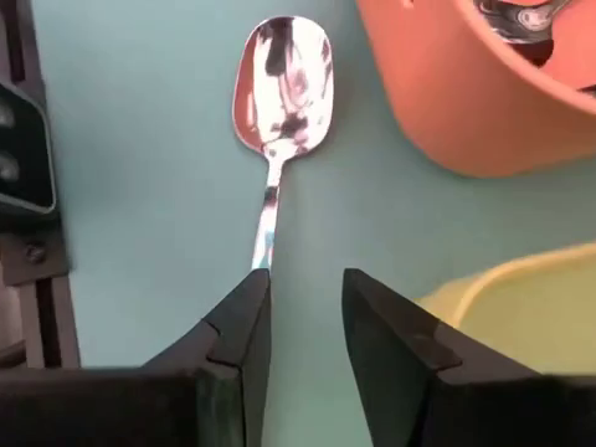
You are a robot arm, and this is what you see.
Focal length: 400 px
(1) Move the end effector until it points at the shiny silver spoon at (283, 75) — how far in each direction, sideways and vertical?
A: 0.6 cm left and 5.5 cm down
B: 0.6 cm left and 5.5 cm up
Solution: B
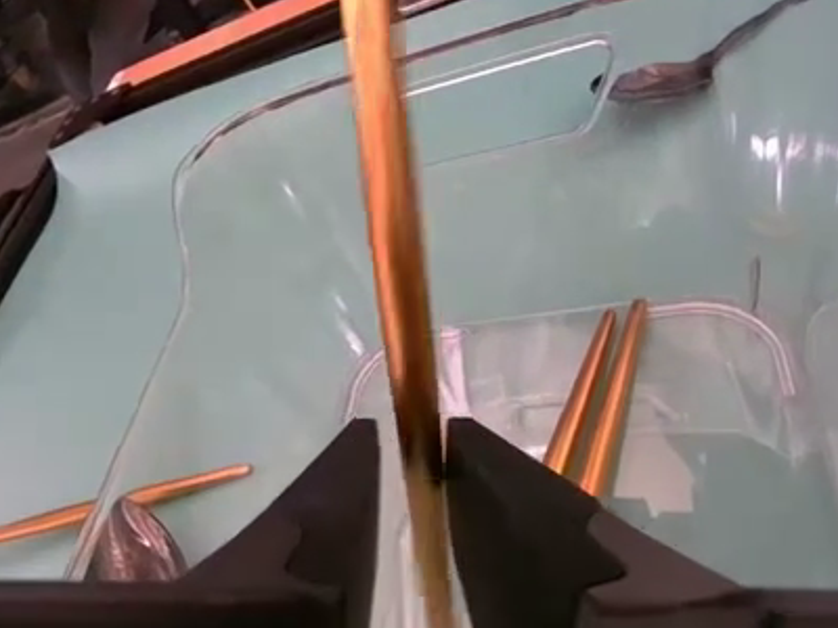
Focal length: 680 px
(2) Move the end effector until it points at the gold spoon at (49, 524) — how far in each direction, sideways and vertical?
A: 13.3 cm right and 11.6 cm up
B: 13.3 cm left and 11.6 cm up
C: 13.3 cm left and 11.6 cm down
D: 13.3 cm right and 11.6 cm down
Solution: C
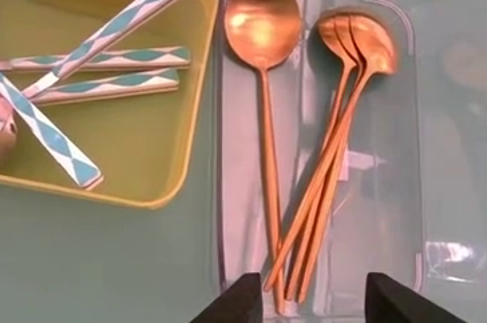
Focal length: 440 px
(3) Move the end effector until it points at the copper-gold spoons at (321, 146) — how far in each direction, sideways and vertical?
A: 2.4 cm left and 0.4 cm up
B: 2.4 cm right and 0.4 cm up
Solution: B
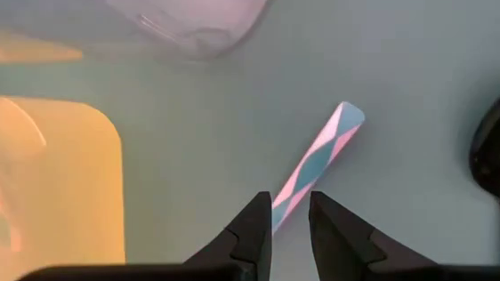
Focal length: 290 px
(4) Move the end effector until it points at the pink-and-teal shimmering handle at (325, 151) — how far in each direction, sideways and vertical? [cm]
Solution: 1.4 cm right and 1.4 cm up
